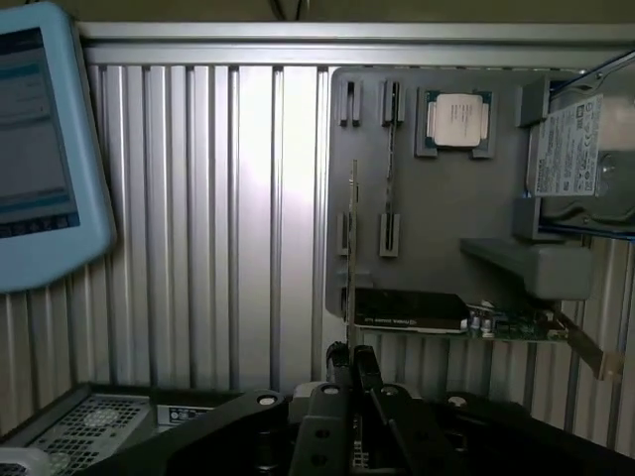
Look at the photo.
Q: Camera-to-pale blue tablet near x=41, y=150 range? Report lengths in cm.
A: By my estimate, the pale blue tablet near x=41, y=150 is 32.1 centimeters from the camera.
Q: Please report the distance between the lens and the spot at pixel x=37, y=262. Report lengths in cm.
A: The camera sees the spot at pixel x=37, y=262 at a depth of 32.6 centimeters.
Q: Depth estimate for the spot at pixel x=393, y=353, please. Report lengths in cm.
A: Measured from the camera, the spot at pixel x=393, y=353 is 36.3 centimeters away.
Q: What's the length of the vector from the spot at pixel x=607, y=89 to the pale blue tablet near x=41, y=150? Report lengths in cm.
A: Going straight from the spot at pixel x=607, y=89 to the pale blue tablet near x=41, y=150 covers 41.1 centimeters.
Q: Which is the closer of the two, the spot at pixel x=510, y=424 or the spot at pixel x=44, y=56?
A: Of the spot at pixel x=510, y=424 and the spot at pixel x=44, y=56, the shallower in depth is the spot at pixel x=510, y=424.
Q: Which has the larger distance to the camera, the spot at pixel x=607, y=89 or the spot at pixel x=571, y=392?
A: Of the spot at pixel x=607, y=89 and the spot at pixel x=571, y=392, the camera is farther from the spot at pixel x=571, y=392.
